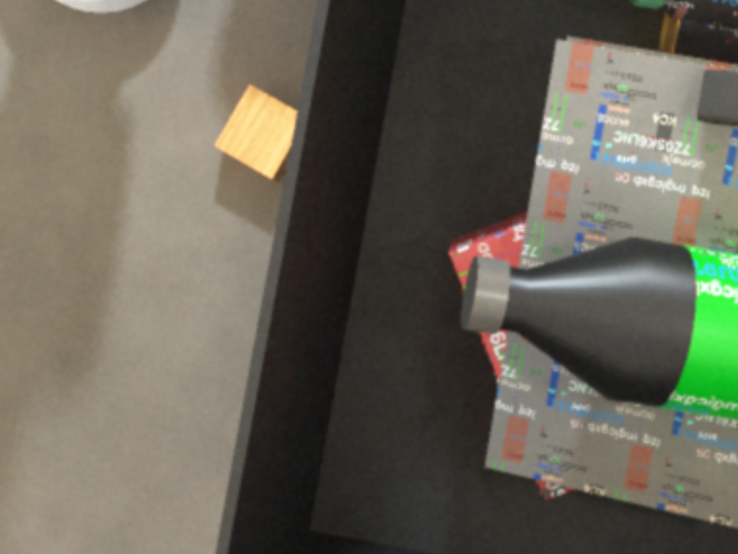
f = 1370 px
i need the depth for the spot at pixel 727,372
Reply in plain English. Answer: That's 526 mm.
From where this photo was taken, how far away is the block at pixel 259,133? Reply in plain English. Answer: It's 716 mm away.
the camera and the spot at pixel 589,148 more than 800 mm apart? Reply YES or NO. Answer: NO
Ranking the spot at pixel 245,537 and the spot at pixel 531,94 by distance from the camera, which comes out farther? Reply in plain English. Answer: The more distant is the spot at pixel 531,94.
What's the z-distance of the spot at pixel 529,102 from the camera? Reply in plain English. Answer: 717 mm.
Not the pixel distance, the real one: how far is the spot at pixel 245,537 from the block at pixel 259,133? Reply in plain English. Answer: It comes to 250 mm.
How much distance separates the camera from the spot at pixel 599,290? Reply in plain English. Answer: 529 mm or so.
